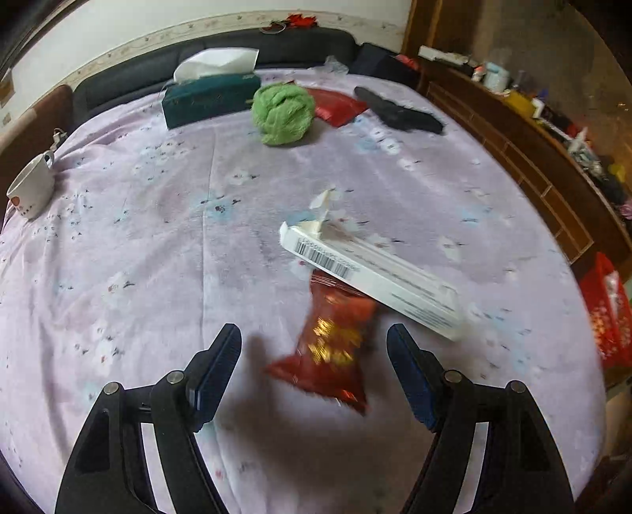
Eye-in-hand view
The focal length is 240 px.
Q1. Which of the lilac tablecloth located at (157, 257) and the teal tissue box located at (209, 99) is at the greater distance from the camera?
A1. teal tissue box

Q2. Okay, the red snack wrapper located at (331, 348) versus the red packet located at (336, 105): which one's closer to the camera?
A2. red snack wrapper

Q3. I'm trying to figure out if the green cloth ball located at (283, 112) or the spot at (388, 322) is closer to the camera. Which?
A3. spot at (388, 322)

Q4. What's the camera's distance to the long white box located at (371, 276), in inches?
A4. 4.7

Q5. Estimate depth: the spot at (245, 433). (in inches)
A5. 4.0

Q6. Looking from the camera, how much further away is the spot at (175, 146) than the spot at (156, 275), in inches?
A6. 3.6

